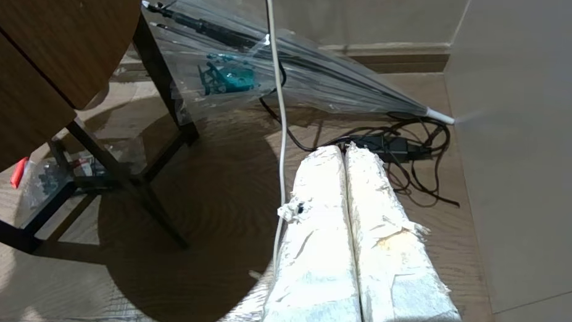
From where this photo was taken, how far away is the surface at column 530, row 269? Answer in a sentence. That's 19.7 inches.
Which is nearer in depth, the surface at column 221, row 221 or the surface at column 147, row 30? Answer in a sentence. Pretty sure it's the surface at column 147, row 30.
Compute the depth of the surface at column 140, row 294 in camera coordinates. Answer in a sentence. The depth is 26.8 inches.
